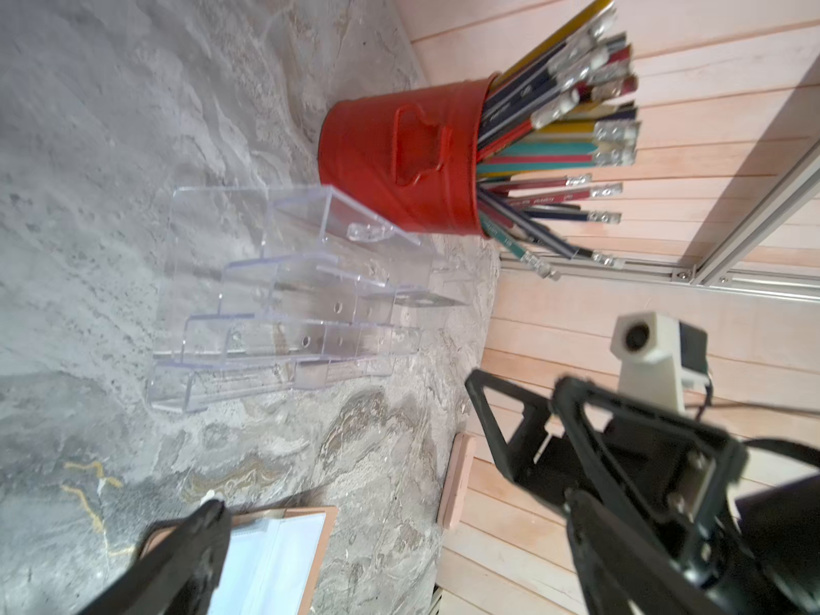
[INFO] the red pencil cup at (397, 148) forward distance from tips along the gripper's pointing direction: 7 inches
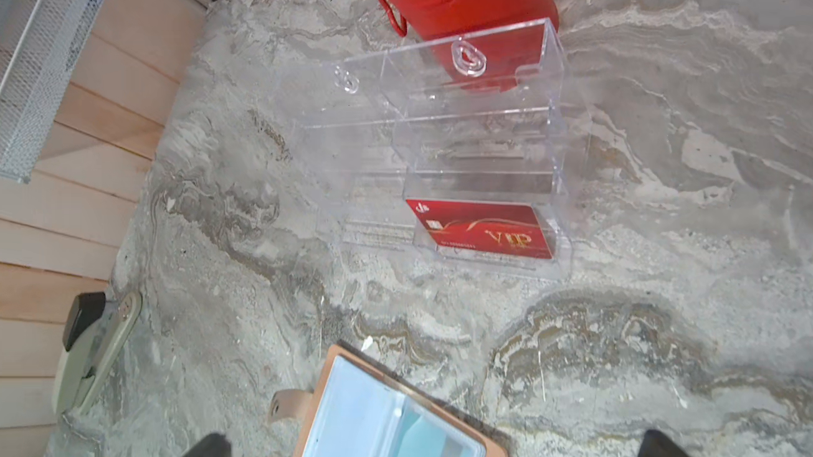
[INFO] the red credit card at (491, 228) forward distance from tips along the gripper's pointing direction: 7 inches
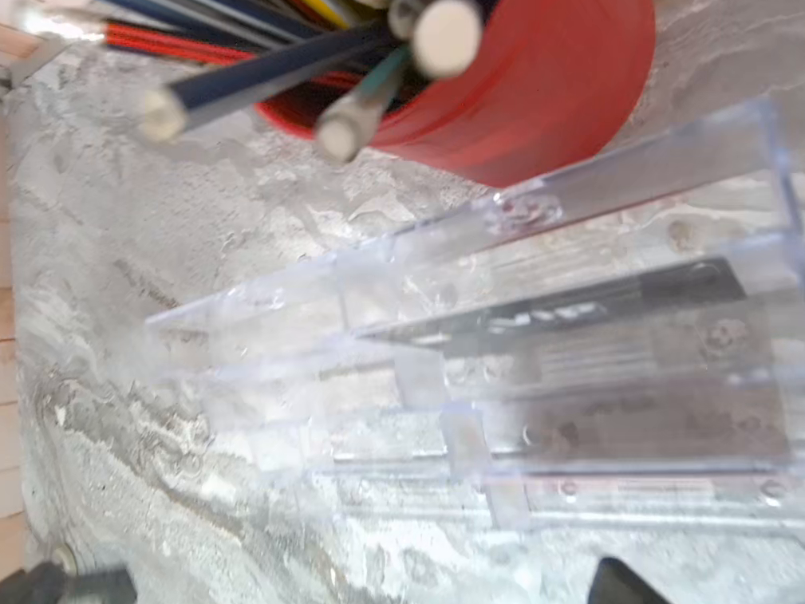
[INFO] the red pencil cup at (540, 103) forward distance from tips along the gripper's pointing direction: 3 inches
